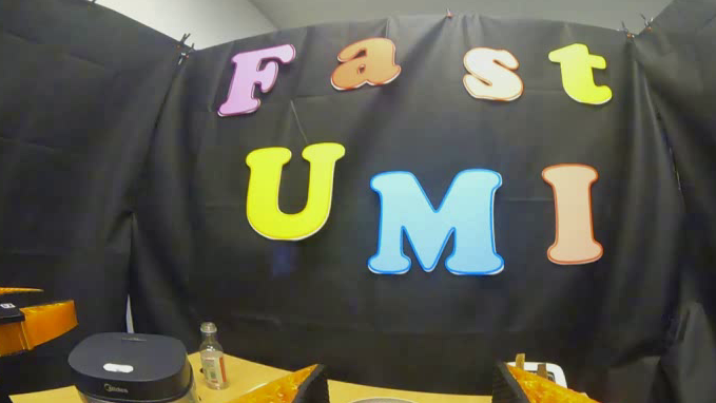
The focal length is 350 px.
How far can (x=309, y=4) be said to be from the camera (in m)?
3.047

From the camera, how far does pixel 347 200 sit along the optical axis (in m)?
0.981

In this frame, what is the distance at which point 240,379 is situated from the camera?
2.499 ft

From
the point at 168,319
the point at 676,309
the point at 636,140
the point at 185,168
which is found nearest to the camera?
the point at 676,309

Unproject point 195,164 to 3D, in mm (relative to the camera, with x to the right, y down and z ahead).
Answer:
(-627, -170, 1193)

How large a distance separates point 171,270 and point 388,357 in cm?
83.8

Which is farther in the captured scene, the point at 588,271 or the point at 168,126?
the point at 168,126

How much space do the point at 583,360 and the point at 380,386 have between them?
592 mm

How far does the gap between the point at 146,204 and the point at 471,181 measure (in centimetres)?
122.5

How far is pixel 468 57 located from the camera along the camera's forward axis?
100.7 centimetres

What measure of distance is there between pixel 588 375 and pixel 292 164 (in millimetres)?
1159

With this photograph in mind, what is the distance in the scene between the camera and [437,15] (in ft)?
3.667

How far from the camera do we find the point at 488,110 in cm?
94.4

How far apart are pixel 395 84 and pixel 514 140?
0.432 meters

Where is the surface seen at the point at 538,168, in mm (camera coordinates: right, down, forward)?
(502, -116, 858)

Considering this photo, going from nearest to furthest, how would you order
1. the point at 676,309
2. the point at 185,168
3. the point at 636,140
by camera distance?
the point at 676,309, the point at 636,140, the point at 185,168

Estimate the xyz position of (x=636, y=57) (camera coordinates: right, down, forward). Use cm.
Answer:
(99.1, -65.6, 83.4)

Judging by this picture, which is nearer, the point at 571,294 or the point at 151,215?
the point at 571,294

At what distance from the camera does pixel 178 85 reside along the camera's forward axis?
4.542ft

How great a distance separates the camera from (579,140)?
843 mm

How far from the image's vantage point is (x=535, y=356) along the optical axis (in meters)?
0.733

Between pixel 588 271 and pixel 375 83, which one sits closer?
pixel 588 271

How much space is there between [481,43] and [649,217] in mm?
852
